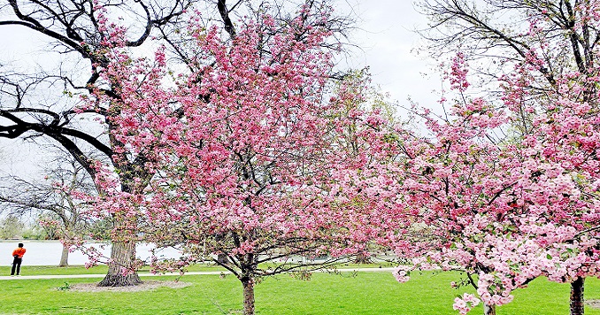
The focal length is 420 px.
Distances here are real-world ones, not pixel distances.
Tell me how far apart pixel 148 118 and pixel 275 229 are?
2.28m

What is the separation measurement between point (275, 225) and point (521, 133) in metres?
4.41

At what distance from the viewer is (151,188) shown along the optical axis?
579cm

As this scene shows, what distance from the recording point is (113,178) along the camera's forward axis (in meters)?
5.95

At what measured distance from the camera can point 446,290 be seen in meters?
12.2

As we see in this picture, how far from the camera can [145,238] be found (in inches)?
213

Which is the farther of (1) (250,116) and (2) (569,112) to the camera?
(1) (250,116)

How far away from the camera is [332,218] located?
18.3ft

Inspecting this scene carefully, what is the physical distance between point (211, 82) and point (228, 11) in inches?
138

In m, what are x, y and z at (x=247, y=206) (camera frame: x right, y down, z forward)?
(-0.71, 0.66, 5.67)

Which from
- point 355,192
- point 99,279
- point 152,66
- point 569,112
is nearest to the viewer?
point 569,112

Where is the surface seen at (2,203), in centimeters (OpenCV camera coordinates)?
(-1147, 176, 1619)

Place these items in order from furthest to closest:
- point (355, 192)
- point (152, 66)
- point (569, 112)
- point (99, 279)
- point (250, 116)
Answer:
1. point (99, 279)
2. point (152, 66)
3. point (250, 116)
4. point (355, 192)
5. point (569, 112)

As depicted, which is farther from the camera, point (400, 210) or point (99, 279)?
point (99, 279)

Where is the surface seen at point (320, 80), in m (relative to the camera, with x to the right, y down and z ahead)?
(0.36, -1.34, 7.33)

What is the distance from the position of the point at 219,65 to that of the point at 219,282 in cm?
962

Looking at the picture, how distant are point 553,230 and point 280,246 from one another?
356 cm

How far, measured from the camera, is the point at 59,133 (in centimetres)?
1284

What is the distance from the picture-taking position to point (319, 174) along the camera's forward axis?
6.06 metres

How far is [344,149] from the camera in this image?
276 inches

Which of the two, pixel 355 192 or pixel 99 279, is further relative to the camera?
pixel 99 279

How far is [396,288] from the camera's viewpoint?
1253 cm

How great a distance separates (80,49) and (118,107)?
23.0 feet
